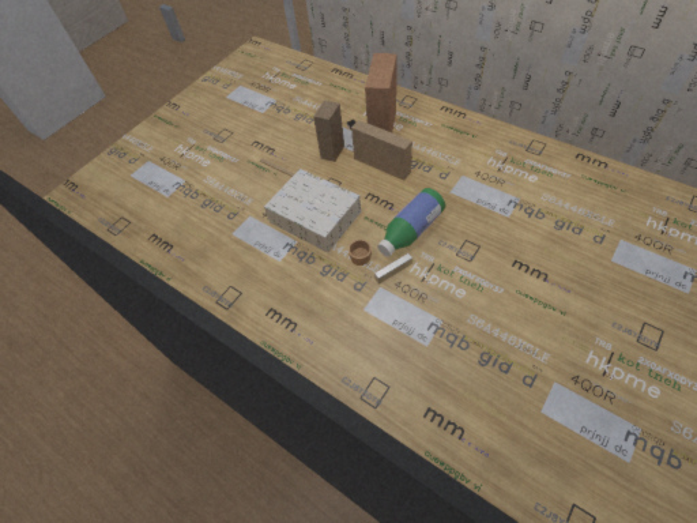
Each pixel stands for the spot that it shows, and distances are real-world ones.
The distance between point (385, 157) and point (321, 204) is 7.0 inches.
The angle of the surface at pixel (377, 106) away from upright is 0 deg.
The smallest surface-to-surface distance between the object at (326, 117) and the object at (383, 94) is 2.1 inches.
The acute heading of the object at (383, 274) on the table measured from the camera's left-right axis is 33 deg.
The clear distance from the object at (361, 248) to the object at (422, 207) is 0.4 inches.
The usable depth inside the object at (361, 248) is 0.8 inches.
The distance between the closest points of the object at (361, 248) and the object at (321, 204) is 1.4 inches.
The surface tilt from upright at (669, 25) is 0 deg.
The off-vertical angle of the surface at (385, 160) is 0 deg.
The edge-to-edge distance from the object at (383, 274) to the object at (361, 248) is 1.4 inches.
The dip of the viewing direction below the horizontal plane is 56 deg.
